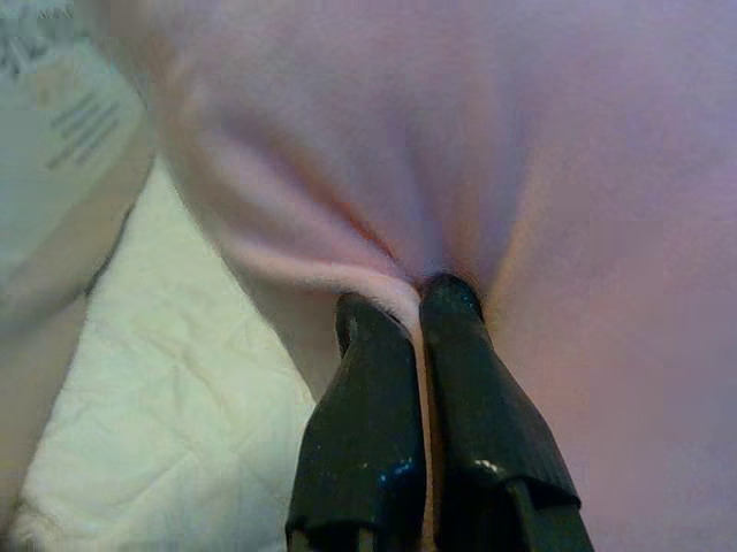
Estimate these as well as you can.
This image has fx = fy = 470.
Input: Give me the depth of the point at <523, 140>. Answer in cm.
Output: ~9 centimeters
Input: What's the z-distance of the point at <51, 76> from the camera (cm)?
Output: ~69 centimeters
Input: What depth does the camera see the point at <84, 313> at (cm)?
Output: ~52 centimeters
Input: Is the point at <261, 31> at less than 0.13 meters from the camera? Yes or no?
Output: Yes
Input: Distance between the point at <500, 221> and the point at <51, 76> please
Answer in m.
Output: ~0.83 meters
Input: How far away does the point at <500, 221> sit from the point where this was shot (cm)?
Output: ~9 centimeters
